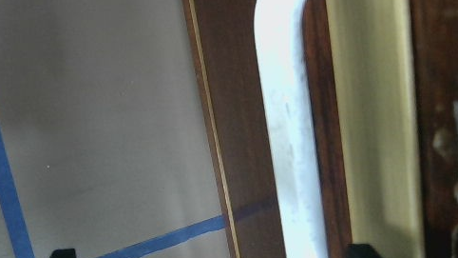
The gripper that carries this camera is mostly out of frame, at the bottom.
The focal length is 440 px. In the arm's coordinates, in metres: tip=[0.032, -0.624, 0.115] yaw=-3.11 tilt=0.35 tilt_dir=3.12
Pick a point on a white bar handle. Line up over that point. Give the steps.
White bar handle: pixel (291, 154)
Spot straight below the gripper: (130, 169)
Offset right in the picture ≈ 0.008 m
Offset up in the picture ≈ 0.046 m
Picture right, in the arm's axes = (cos(yaw), sin(yaw)) = (cos(-3.11), sin(-3.11)) = (-1.000, -0.032)
Picture up, in the arm's axes = (-sin(yaw), cos(yaw)) = (0.032, -1.000)
Move = offset right * picture right + offset up * picture up = 0.008 * (-1.000, -0.032) + 0.046 * (0.032, -1.000) = (-0.007, -0.046) m
Target = tip + move = (0.032, -0.624) + (-0.007, -0.046) = (0.025, -0.670) m
Distance to move = sqrt((-0.007)^2 + (-0.046)^2) = 0.047 m
Lined up before the move (within 0.02 m)? 0.047 >= 0.02, so no
